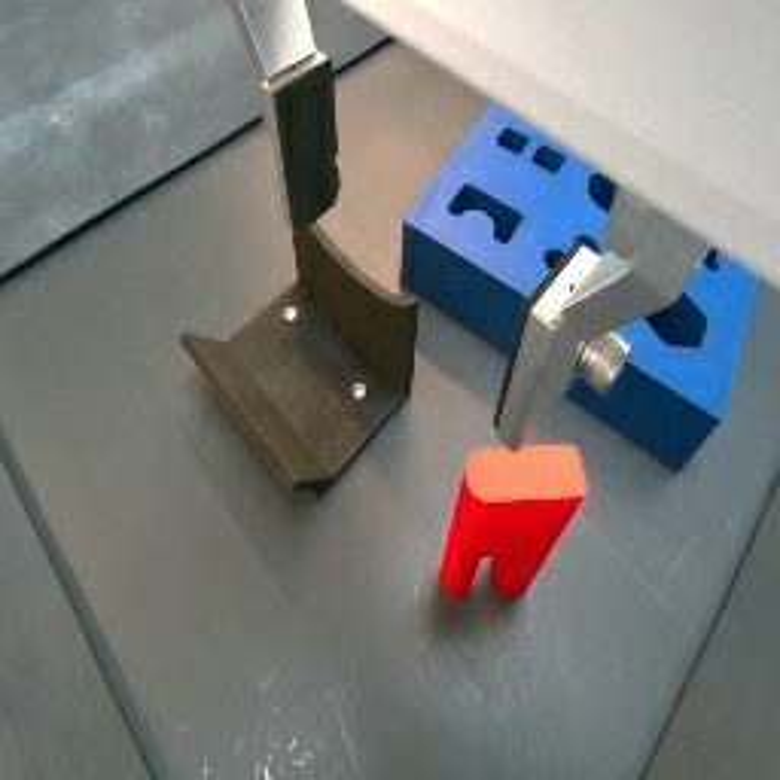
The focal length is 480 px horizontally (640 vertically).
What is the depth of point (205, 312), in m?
0.377
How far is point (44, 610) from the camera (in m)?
0.257
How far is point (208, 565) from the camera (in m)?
0.289
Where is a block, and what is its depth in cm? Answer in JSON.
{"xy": [513, 510], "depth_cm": 20.6}
